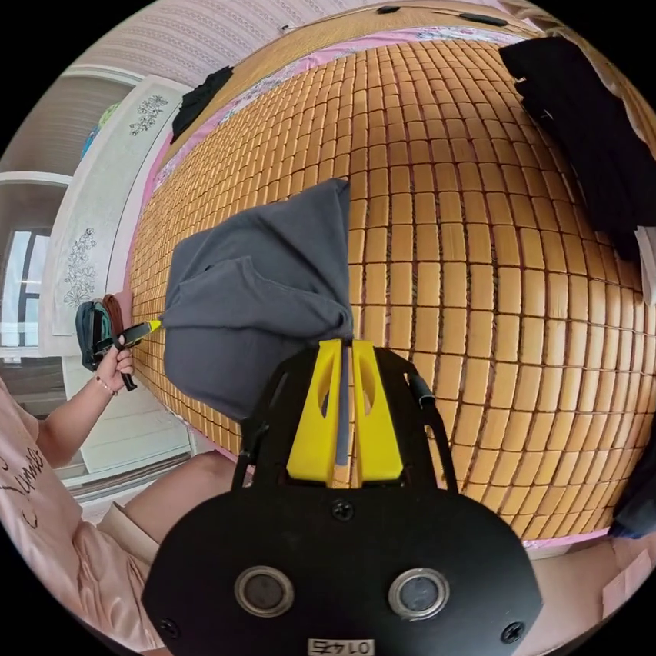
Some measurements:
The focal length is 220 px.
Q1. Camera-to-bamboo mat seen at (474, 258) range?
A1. 6.4 inches

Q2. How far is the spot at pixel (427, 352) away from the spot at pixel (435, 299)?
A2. 1.9 inches

